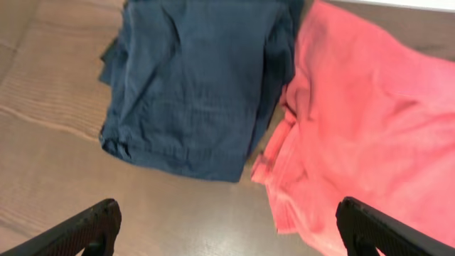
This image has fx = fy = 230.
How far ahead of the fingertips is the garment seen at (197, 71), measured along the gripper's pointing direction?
25.4 centimetres.
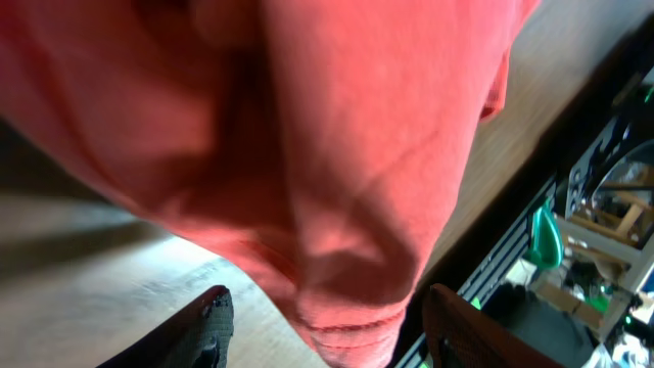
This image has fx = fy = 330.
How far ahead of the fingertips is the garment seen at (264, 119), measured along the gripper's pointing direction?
1.6 centimetres.
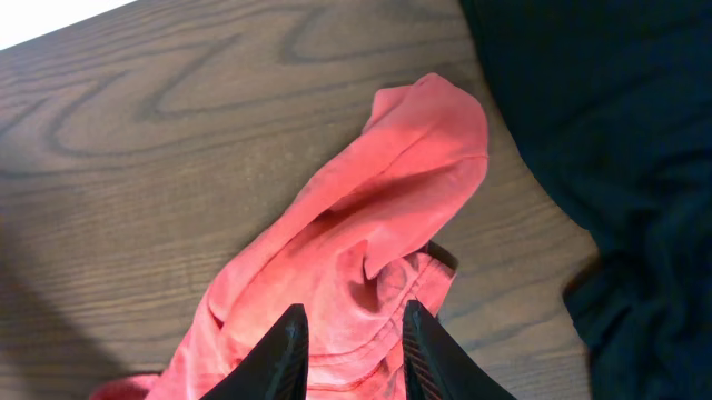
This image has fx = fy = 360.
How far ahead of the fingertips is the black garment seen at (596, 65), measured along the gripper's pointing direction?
18.2 centimetres.
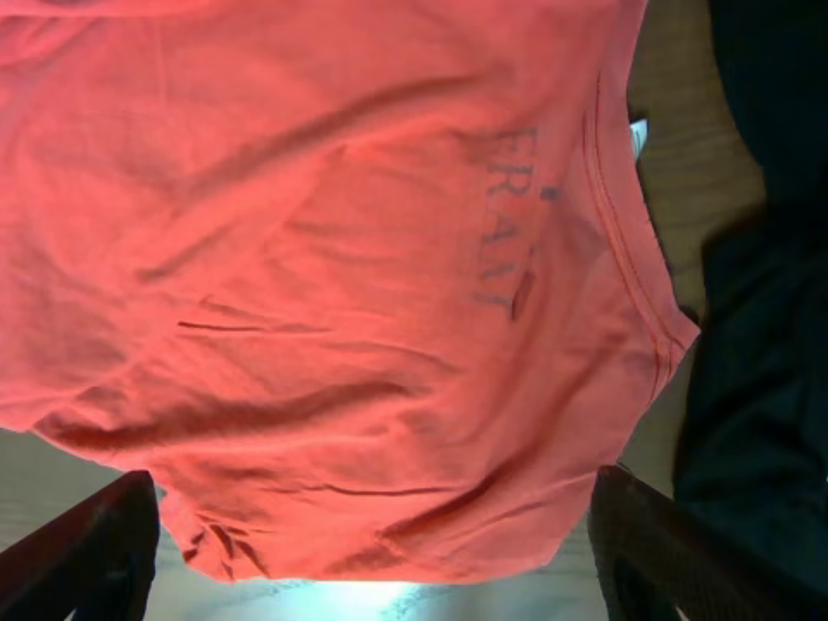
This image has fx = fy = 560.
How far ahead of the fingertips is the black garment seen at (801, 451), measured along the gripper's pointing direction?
15.8 centimetres.
